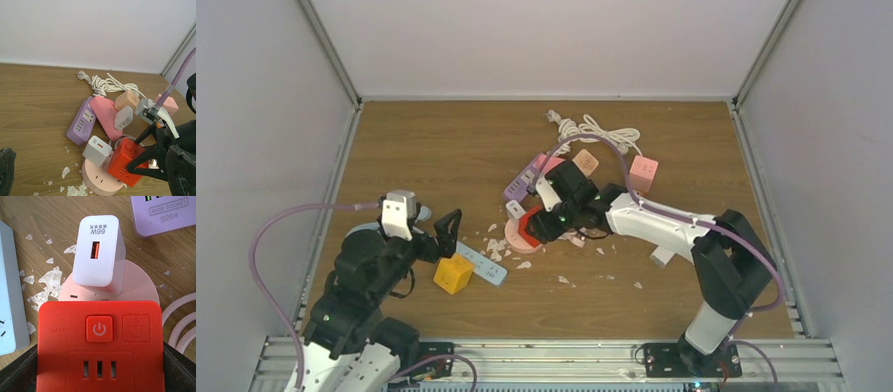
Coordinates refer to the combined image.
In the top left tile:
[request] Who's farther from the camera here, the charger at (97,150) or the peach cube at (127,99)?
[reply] The peach cube
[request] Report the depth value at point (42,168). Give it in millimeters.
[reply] 336 mm
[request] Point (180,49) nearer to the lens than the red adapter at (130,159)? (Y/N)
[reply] N
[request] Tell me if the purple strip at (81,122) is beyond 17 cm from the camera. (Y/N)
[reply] Y
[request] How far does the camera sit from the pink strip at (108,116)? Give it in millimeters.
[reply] 448 mm
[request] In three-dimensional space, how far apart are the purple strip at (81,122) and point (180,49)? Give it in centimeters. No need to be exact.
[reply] 76 cm
